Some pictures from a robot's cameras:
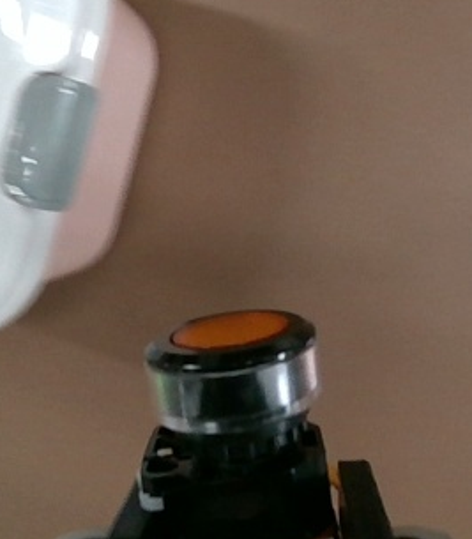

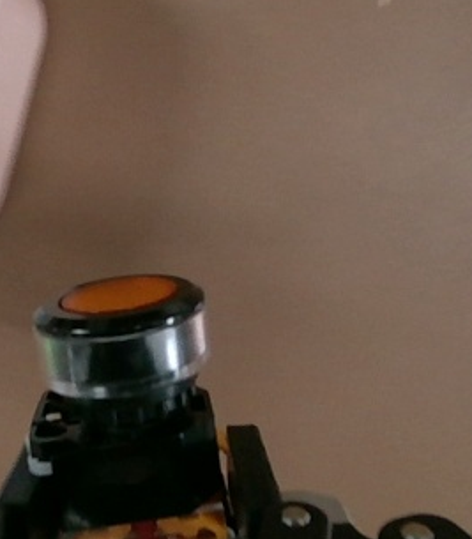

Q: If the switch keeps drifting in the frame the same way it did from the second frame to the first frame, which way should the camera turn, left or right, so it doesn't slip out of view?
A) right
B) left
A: A)
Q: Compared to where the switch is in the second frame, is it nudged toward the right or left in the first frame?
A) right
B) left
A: A)
